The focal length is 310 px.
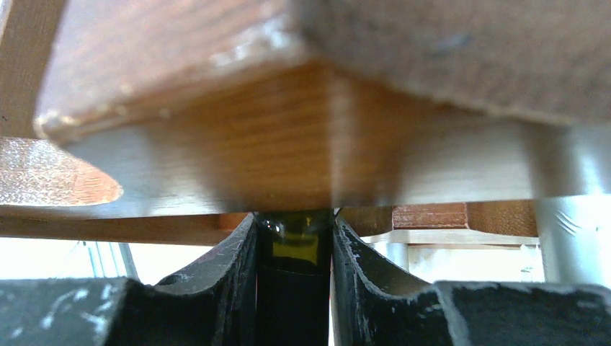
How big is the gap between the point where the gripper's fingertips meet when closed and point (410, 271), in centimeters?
14.6

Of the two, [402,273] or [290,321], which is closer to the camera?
[402,273]

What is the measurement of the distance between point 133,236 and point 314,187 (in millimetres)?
97

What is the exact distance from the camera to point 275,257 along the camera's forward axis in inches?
4.33

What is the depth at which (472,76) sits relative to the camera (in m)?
0.038

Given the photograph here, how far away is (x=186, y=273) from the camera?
0.077m

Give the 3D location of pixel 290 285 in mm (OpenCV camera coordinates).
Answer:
(-6, 39, 109)

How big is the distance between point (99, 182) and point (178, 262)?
1.180 feet

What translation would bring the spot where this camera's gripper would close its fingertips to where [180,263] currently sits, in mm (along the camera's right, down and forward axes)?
(-154, 91, 241)

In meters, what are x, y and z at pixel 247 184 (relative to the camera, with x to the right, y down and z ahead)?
(-0.013, 0.002, 0.069)

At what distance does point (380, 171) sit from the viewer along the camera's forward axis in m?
0.061

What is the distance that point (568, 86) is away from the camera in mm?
40

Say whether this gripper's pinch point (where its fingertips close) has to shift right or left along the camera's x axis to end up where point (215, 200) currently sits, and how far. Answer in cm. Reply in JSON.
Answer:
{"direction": "left", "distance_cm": 1.9}

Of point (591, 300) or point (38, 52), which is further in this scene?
point (38, 52)

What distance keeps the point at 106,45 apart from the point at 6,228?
0.090 metres

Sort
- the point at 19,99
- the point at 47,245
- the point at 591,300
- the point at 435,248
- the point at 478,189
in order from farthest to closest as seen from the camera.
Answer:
1. the point at 47,245
2. the point at 435,248
3. the point at 19,99
4. the point at 478,189
5. the point at 591,300

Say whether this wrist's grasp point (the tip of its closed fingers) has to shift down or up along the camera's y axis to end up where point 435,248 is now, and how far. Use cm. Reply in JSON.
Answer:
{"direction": "down", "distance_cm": 3.7}

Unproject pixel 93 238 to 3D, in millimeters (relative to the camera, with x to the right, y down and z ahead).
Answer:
(-80, 24, 116)

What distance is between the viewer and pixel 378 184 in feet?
0.223

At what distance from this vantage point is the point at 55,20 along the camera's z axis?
103 mm

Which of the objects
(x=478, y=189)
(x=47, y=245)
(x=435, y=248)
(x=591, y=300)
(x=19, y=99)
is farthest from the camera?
(x=47, y=245)

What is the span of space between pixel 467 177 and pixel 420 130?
0.94 inches

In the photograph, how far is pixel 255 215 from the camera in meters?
0.118

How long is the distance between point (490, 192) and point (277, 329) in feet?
0.270

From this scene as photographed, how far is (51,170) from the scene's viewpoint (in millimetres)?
71

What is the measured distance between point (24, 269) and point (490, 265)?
662 millimetres

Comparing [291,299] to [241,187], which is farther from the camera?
[291,299]
